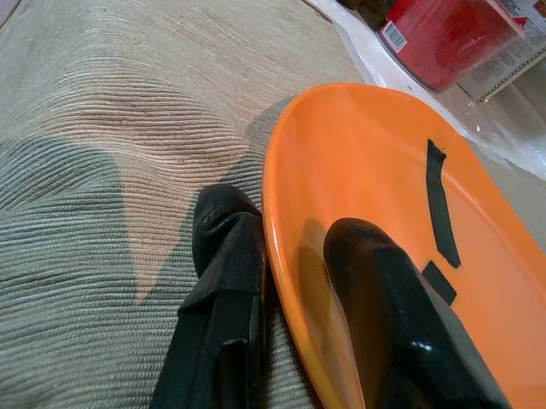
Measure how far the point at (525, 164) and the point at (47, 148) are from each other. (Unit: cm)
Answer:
52cm.
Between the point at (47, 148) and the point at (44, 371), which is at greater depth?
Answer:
The point at (47, 148).
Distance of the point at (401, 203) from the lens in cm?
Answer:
17cm.
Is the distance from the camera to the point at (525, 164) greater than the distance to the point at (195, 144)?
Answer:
Yes.
